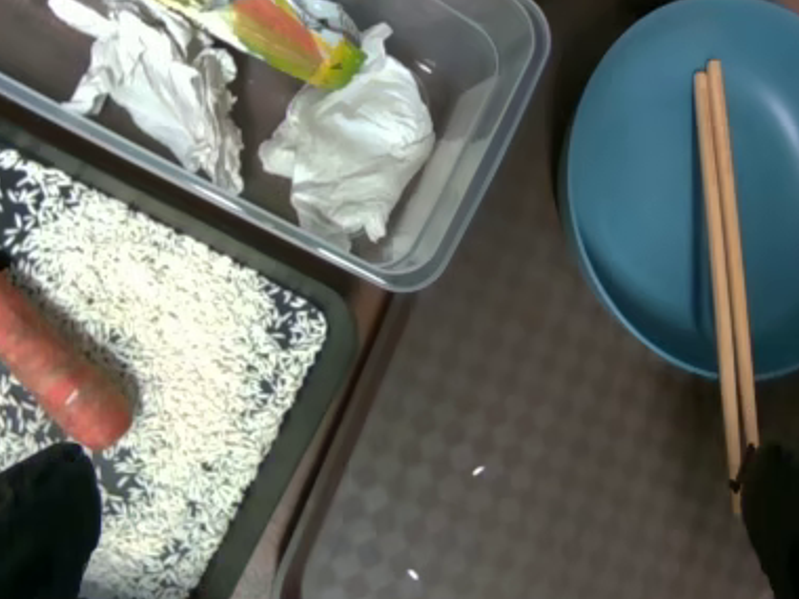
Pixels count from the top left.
- end effector lateral offset to the carrot near (x=76, y=391): Left: 14.5 centimetres.
- lens-to-carrot near (x=76, y=391) distance: 29.2 centimetres.
